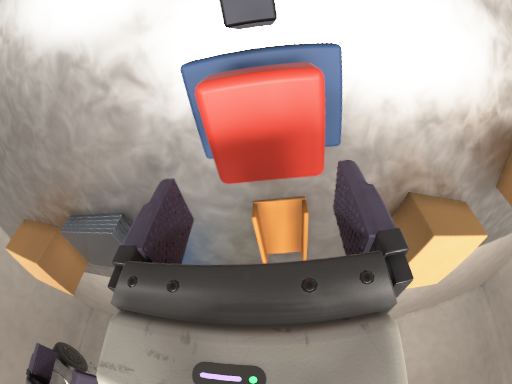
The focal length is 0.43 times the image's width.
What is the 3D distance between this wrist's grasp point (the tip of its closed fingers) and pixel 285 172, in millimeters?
50

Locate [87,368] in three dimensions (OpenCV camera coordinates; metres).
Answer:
(-0.407, 0.426, 0.287)

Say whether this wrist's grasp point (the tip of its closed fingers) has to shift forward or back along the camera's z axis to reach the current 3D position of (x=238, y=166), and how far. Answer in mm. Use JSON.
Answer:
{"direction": "forward", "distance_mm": 39}

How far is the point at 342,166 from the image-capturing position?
4.26 inches

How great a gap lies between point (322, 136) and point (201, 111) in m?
0.089

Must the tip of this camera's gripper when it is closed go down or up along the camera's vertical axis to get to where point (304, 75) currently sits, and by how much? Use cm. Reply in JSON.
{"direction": "up", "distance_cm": 7.5}

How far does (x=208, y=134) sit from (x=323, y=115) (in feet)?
0.275

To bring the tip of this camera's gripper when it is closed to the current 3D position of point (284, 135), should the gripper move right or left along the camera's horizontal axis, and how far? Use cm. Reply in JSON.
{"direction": "right", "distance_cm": 2.0}

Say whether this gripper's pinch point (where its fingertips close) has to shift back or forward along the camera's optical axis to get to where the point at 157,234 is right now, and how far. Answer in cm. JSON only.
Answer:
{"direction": "back", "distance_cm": 3.0}

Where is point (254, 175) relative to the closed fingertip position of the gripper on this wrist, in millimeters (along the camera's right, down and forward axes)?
(-2, -14, 44)

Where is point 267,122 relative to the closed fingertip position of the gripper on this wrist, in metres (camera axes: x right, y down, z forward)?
(0.007, -0.049, 0.014)

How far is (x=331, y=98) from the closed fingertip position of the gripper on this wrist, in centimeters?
16.5

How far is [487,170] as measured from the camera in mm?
291

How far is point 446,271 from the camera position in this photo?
356 mm

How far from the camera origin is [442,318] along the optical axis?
3476mm

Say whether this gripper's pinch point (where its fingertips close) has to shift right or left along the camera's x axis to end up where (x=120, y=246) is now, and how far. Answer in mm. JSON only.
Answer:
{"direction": "left", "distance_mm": 64}

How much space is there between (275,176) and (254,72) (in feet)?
0.271

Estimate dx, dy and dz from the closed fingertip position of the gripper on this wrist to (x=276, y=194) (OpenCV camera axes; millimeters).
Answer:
(33, 3, 230)

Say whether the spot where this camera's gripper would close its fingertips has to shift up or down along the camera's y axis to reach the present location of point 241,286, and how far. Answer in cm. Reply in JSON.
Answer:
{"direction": "down", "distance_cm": 2.7}

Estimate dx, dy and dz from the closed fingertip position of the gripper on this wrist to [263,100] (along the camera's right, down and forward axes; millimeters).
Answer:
(4, -61, 3)
